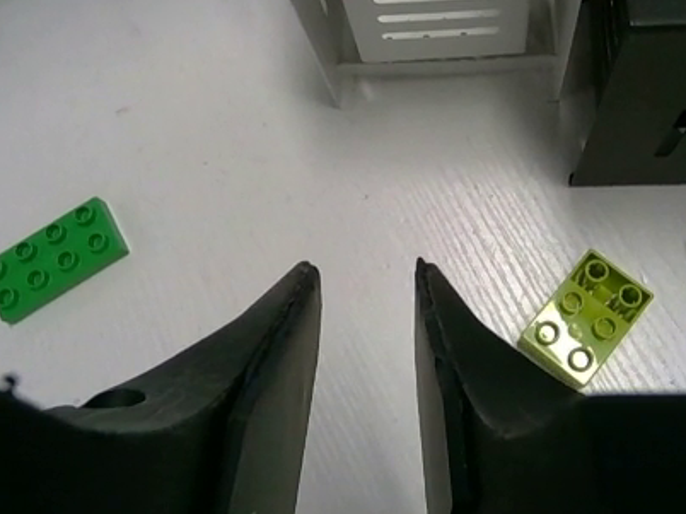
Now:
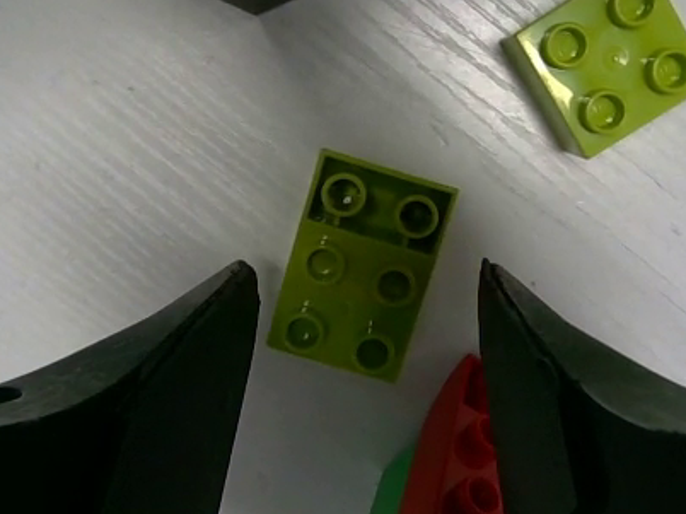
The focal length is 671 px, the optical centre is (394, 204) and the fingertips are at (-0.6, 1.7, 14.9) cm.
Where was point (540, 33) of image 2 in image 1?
out of view
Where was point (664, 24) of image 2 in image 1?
out of view
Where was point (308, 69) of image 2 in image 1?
[586, 222]
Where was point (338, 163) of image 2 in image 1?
[597, 257]
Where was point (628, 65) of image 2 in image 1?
out of view
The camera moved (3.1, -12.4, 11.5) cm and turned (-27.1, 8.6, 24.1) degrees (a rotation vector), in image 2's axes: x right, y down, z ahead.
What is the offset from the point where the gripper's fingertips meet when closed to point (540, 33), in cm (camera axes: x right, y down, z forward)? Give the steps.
Same point in image 1: out of view, so can't triangulate
Depth ≈ 14.0 cm
Right of the camera = (x - centre x) · depth / focal length = (540 - 394) · 14.0 / 671 = 3.0 cm
Down from the camera = (y - centre y) · depth / focal length = (33 - 204) · 14.0 / 671 = -3.6 cm
Offset = (right, down, depth) - fingertips = (3.0, -3.6, 14.0) - (-0.6, 1.7, 14.9) = (3.6, -5.3, -0.9) cm
If I closed now, would that point be between the fingertips? no
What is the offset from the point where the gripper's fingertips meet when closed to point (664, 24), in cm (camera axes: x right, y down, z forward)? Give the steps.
Same point in image 1: out of view, so can't triangulate
Depth ≈ 13.9 cm
Right of the camera = (x - centre x) · depth / focal length = (664 - 394) · 13.9 / 671 = 5.6 cm
Down from the camera = (y - centre y) · depth / focal length = (24 - 204) · 13.9 / 671 = -3.7 cm
Offset = (right, down, depth) - fingertips = (5.6, -3.7, 13.9) - (-0.6, 1.7, 14.9) = (6.2, -5.4, -1.0) cm
If I closed now, would that point be between the fingertips? no
